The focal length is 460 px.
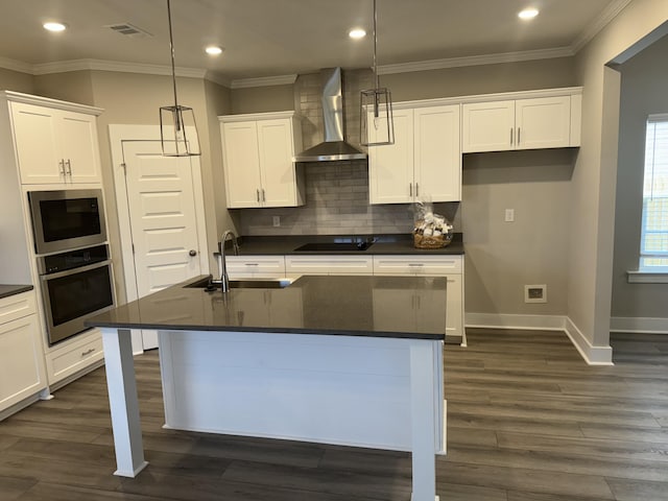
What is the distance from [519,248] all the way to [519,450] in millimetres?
2353

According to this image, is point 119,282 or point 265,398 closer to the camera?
point 265,398

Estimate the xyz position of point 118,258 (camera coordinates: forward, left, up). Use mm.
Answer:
(4047, 1895, -69)

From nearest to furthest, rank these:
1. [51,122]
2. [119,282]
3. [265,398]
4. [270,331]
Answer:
[270,331] < [265,398] < [51,122] < [119,282]

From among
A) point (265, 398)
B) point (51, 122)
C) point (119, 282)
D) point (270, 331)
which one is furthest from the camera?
point (119, 282)

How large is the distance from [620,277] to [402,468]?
123 inches

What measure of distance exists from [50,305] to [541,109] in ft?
13.8

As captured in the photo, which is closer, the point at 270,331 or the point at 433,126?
the point at 270,331

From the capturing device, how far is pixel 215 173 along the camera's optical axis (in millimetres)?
4430

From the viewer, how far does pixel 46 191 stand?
338 centimetres

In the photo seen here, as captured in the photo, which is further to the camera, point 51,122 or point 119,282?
point 119,282

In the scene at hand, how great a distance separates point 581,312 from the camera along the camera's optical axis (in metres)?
3.89

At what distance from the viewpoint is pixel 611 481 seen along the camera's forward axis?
87.4 inches

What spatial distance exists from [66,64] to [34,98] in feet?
2.55

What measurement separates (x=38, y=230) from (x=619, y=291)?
4917 mm

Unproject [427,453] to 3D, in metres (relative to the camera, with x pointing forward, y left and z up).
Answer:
(1.97, -0.40, -0.87)

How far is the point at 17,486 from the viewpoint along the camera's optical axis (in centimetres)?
238

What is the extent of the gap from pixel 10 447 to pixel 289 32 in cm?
328

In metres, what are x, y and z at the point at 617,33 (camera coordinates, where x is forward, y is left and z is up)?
(3.06, -1.88, 1.44)

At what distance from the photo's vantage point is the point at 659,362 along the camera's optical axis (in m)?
3.58

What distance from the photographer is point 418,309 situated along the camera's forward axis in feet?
7.06

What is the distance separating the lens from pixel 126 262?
4.08 meters

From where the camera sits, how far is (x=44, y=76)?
3957mm
